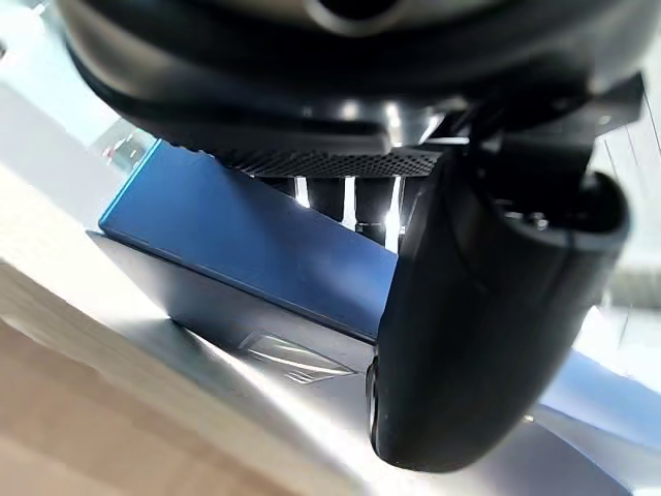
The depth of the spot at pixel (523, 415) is 61 mm.
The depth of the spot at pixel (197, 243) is 79 mm.
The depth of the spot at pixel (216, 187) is 84 mm.
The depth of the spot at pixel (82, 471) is 153 mm.
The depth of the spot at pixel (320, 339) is 90 mm.
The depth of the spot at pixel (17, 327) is 150 mm.
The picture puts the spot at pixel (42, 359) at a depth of 140 mm.
